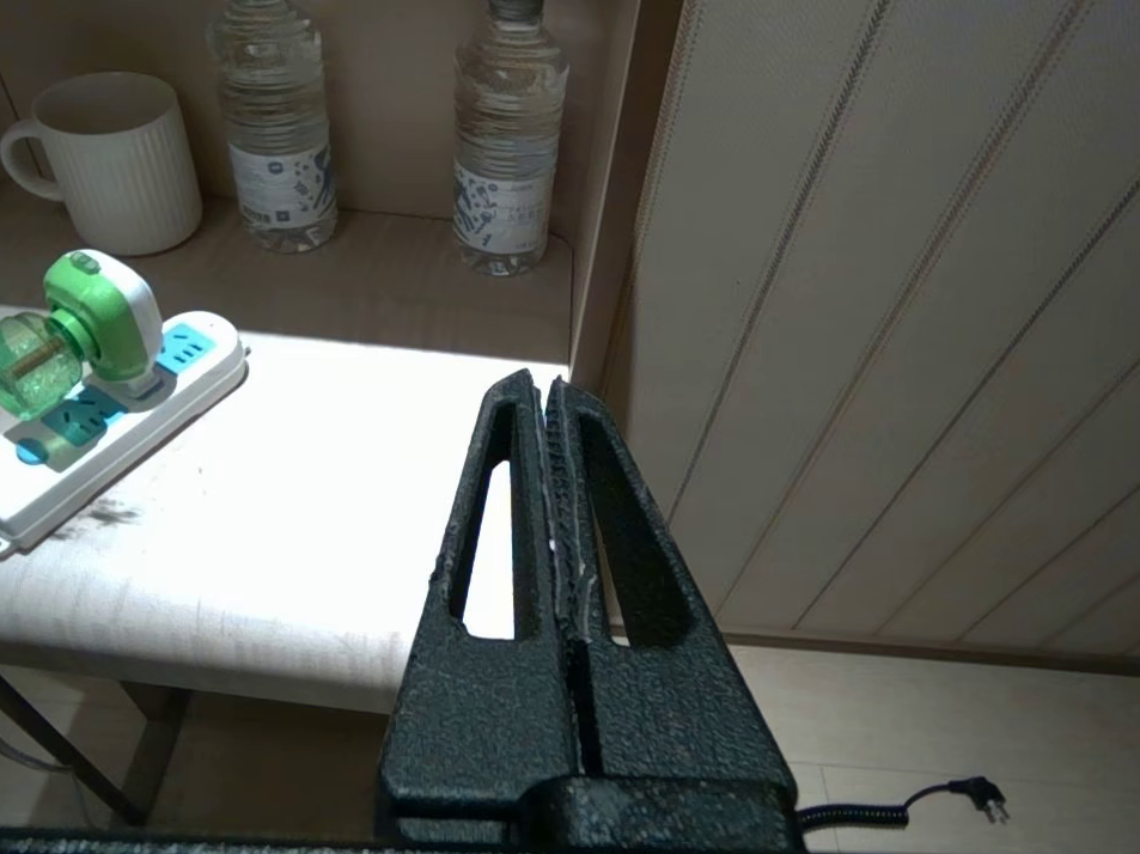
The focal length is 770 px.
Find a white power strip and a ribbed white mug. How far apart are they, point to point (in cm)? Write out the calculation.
White power strip: at (34, 474), depth ≈ 42.1 cm
Ribbed white mug: at (119, 163), depth ≈ 53.9 cm
Difference in the image plane ≈ 21.2 cm
Depth difference = 53.9 − 42.1 = 11.8 cm
Distance = √(difference in the image plane² + depth difference²) = √(21.2² + 11.8²) = 24.3 cm
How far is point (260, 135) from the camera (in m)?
0.535
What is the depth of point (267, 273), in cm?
59.5
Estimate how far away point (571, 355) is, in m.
0.533
